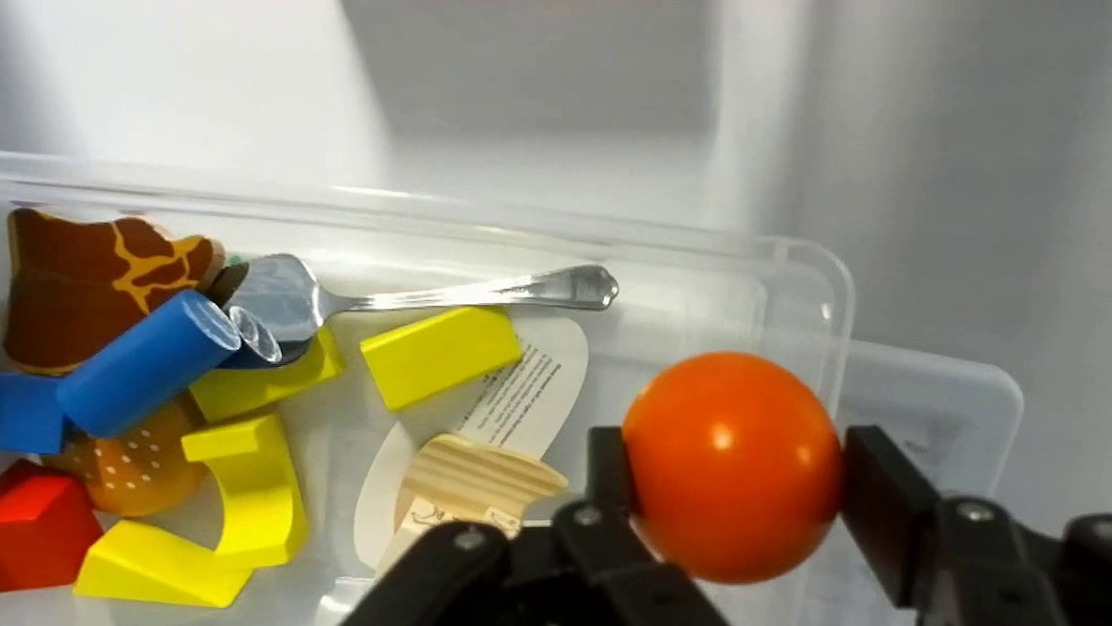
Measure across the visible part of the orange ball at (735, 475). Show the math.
Real size ≈ 4.8 cm
Endpoints: (720, 352), (749, 584)
Size in pixels = sqrt((749 - 720)^2 + (584 - 352)^2) = 234 px
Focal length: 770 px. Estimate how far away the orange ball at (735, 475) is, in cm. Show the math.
Depth = focal length * real size / size in pixels = 770 * 4.8 / 234 = 15.8 cm
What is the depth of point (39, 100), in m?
0.307
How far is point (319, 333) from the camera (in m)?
0.310
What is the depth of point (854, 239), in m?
0.336
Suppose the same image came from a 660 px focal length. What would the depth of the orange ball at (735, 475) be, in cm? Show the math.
Depth = focal length * real size / size in pixels = 660 * 4.8 / 234 = 13.5 cm
